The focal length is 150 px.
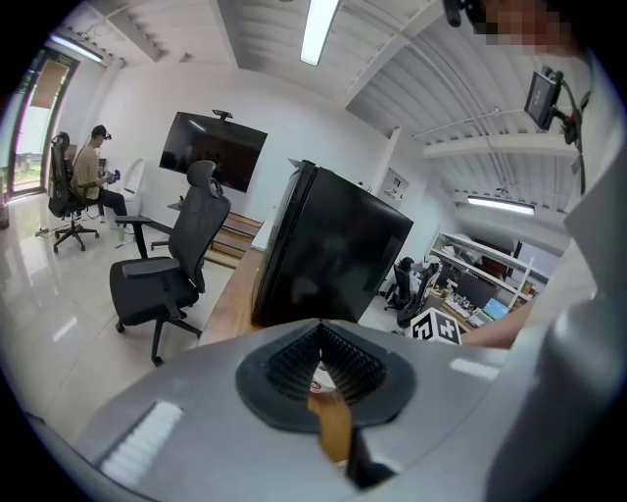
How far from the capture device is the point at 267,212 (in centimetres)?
189.0

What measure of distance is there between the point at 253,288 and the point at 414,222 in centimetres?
286.8

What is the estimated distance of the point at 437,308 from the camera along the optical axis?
3.784 feet

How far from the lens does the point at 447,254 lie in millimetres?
2481

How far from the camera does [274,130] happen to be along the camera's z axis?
1.574m

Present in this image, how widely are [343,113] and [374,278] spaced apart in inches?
94.31

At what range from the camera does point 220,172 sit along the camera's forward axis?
1342 mm

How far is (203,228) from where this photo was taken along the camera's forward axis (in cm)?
66.9

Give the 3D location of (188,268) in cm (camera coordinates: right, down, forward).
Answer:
(-72.6, 10.8, 69.1)

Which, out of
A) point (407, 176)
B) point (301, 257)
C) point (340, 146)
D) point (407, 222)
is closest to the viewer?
point (301, 257)

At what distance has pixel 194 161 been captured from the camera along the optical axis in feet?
3.976

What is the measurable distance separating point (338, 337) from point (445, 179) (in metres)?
3.869

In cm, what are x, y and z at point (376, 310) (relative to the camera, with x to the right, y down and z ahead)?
(103.1, 103.1, 228.6)

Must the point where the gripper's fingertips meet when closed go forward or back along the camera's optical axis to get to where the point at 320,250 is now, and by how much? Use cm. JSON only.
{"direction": "forward", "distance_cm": 26.1}

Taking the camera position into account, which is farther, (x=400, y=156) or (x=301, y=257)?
(x=400, y=156)

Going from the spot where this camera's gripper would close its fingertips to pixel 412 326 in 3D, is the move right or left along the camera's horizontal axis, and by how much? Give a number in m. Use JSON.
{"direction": "right", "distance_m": 0.173}

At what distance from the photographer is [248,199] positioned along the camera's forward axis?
1.783 metres

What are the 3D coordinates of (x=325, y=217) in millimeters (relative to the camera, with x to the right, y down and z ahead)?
(24, -76, 344)

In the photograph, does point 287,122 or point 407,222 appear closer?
point 407,222

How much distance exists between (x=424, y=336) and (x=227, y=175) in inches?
74.50

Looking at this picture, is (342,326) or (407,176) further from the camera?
(407,176)

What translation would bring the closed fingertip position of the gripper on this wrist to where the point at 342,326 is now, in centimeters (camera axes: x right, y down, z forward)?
(1.1, 0.1, -1.5)

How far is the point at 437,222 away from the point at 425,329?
349.0cm

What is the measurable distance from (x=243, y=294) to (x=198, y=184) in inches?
26.08

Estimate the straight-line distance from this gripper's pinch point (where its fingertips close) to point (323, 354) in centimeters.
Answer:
3.0

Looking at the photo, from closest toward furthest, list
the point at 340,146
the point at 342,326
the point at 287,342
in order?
the point at 287,342
the point at 342,326
the point at 340,146

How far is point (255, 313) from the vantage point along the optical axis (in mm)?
399
